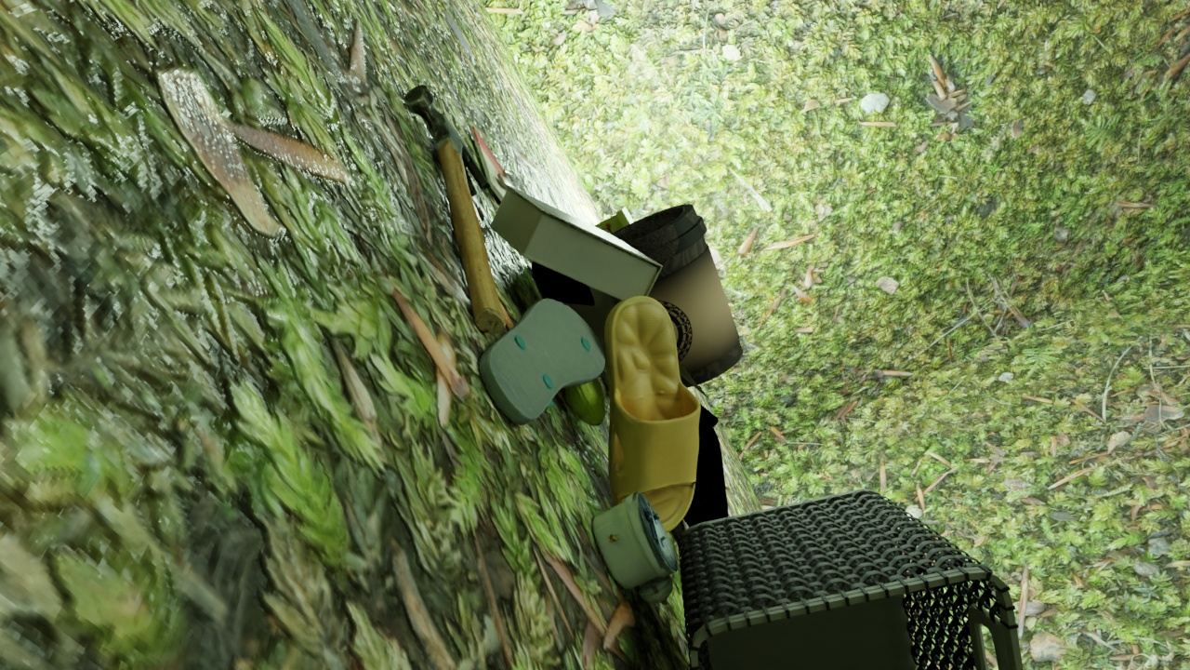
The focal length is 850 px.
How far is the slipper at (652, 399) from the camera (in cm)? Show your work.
Edge pixels: (657, 300), (664, 528)
Physical span across the view ≈ 24.7 cm
Apparent span = √((664 − 657)² + (528 − 300)²) = 228 px
Distance from the camera = focal length × physical span ÷ apparent span = 850 × 24.7 ÷ 228 = 92.1 cm
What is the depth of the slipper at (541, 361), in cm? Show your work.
Edge pixels: (489, 395), (591, 328)
Physical span across the view ≈ 11.9 cm
Apparent span = √((591 − 489)² + (395 − 328)²) = 122 px
Distance from the camera = focal length × physical span ÷ apparent span = 850 × 11.9 ÷ 122 = 82.9 cm
